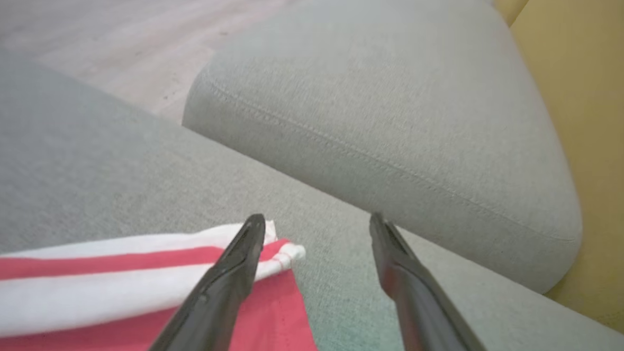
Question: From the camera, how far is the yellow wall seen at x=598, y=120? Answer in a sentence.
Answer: The camera is 0.403 m from the yellow wall seen at x=598, y=120.

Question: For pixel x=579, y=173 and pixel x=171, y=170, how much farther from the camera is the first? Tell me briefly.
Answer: by 0.210 m

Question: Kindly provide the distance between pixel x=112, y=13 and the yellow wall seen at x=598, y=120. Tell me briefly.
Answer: Around 1.507 m.

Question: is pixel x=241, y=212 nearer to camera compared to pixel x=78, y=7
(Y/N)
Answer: Y.

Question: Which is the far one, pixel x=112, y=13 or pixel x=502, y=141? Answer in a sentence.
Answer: The more distant is pixel x=112, y=13.

